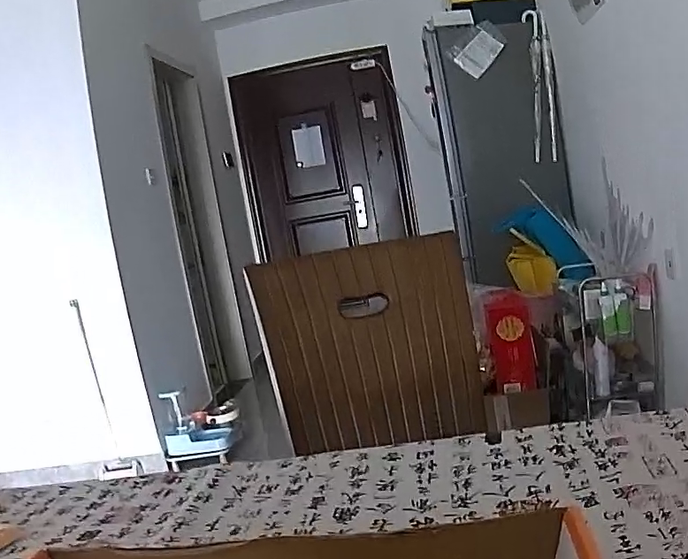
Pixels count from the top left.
> I want to know how far the spot at [414, 33] is from the camera. Reply in plain English.
Relative to the camera, the spot at [414, 33] sits at a depth of 4.46m.
> Please report the distance between the lens and the spot at [516, 6]. Reply in plain English.
Relative to the camera, the spot at [516, 6] sits at a depth of 2.86m.
> Verify: the spot at [122, 393] has smaller depth from the camera than the spot at [396, 6].
yes
> I want to know how far the spot at [130, 264] is from the camera. Reply in plain English.
The z-distance from the camera to the spot at [130, 264] is 2.79m.
> How far from the camera would you say the spot at [239, 376] is? Reply in plain English.
From the lens, the spot at [239, 376] is about 3.99m away.
> Would the spot at [12, 280] be more than 1.2m from the camera in this shot?
yes
> How long would a straight line from the spot at [414, 33] to the spot at [516, 6] be? Reply in plain English.
From the spot at [414, 33] to the spot at [516, 6] it is 1.69m.
